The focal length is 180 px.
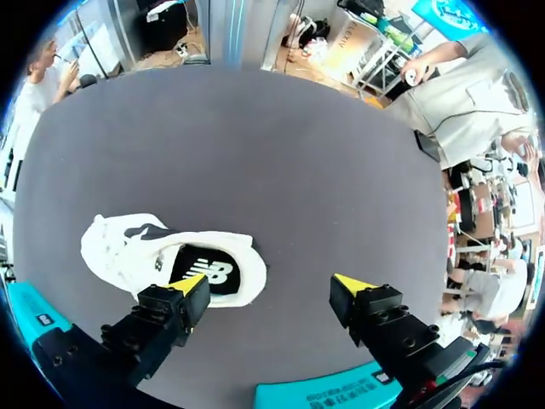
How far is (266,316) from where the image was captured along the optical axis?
0.796ft

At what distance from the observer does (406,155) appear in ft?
1.201

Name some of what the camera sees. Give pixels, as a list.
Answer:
- dark insole (208, 273)

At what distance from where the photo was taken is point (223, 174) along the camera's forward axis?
0.871ft

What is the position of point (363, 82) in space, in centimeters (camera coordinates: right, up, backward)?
(96.1, 131.8, -135.5)

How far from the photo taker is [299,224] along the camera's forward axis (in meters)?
0.276

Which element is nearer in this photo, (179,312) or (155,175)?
(179,312)

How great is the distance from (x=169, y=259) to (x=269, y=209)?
0.163 meters

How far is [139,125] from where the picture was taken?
0.811 ft

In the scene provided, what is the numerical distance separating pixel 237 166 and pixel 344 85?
6.017 feet

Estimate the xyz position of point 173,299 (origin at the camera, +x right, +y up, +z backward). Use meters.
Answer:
(-0.042, -0.039, -0.061)

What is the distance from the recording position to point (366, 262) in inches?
11.39

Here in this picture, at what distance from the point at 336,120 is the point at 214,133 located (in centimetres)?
24.7

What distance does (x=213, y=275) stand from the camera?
20.0 cm

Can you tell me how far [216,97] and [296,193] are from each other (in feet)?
0.776

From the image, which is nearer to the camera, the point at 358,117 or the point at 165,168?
the point at 165,168

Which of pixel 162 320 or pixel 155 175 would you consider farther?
pixel 155 175

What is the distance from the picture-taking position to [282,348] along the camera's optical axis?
0.236 m
